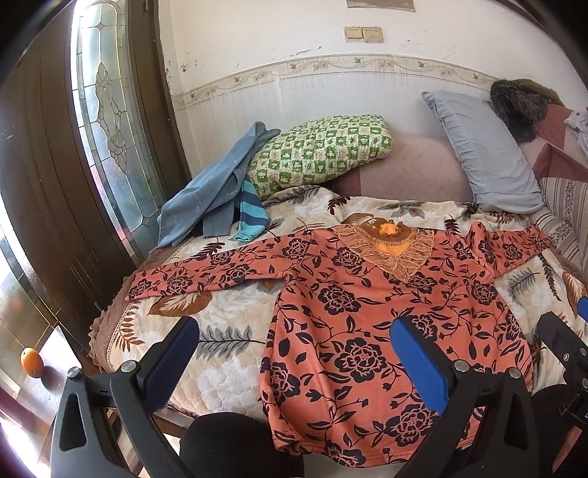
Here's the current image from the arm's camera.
Depth of the leaf-print quilt near [220, 320] from the viewer?
40.1 cm
Which sits closer to the camera, the spot at [195, 154] or the blue garment near [209, 191], in this frame?
The blue garment near [209, 191]
i need the depth for the green checked pillow near [319, 154]
68.9 cm
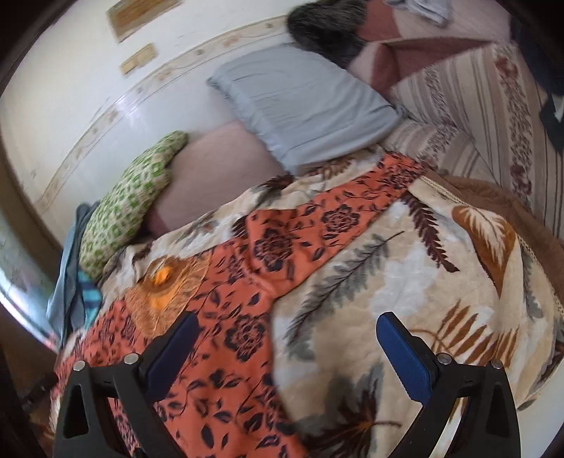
Depth of the spot at [134, 259] from the viewer?
55.6 cm
Which sits closer to the camera, the spot at [284, 93] or the leafy blanket near [405, 282], in this frame?
The leafy blanket near [405, 282]
i need the depth for the spot at [144, 180]
53.5 cm
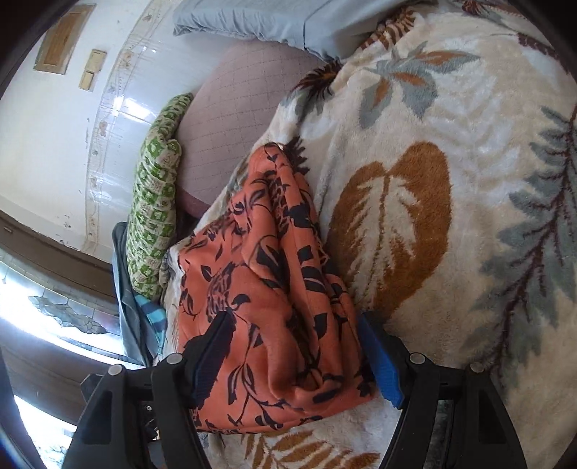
Depth of the spot at [386, 159] from the viewer?
15.8 cm
Which sits closer to the camera, the spot at [186, 257] or the green patterned cushion near [154, 202], in this frame?
The spot at [186, 257]
i need the depth for the spot at [234, 202]
24.0 cm
